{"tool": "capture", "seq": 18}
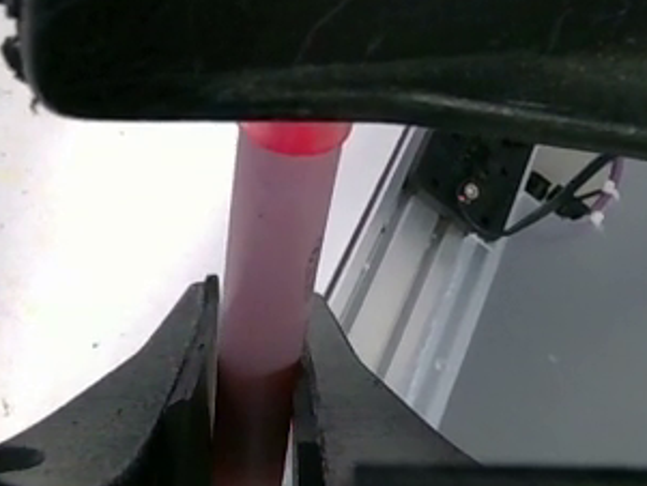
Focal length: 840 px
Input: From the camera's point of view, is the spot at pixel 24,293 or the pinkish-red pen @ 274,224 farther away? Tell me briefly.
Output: the spot at pixel 24,293
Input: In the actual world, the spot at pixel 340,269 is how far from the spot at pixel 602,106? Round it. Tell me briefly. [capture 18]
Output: Around 16 inches, point to point.
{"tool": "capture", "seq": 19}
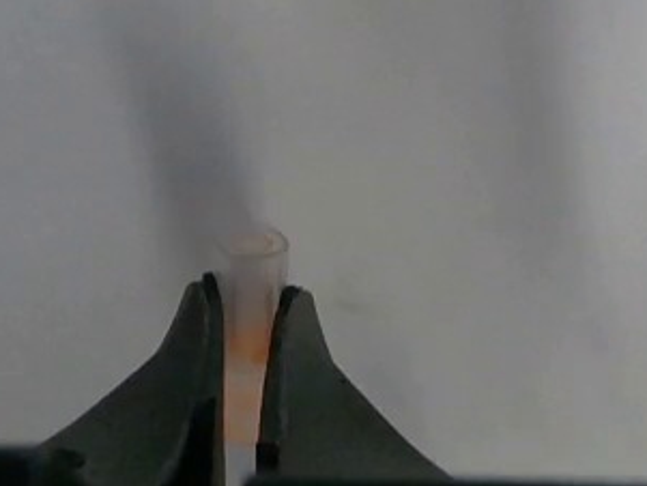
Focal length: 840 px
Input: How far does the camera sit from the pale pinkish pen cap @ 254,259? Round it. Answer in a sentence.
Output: The depth is 6 inches.
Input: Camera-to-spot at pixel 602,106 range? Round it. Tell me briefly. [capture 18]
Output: Looks like 3 inches.
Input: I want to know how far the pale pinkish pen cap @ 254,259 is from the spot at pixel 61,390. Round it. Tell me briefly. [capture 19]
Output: Approximately 2 inches.
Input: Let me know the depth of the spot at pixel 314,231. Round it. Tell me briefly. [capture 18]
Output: Roughly 4 inches from the viewpoint.
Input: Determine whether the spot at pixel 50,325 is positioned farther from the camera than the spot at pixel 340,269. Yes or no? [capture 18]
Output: no
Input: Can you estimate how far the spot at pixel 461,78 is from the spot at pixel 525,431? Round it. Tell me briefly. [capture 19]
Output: Roughly 4 inches.
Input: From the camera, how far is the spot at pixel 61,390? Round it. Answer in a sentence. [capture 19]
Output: That's 7 inches.
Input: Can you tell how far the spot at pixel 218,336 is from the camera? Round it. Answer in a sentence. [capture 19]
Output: The spot at pixel 218,336 sits about 5 inches away.
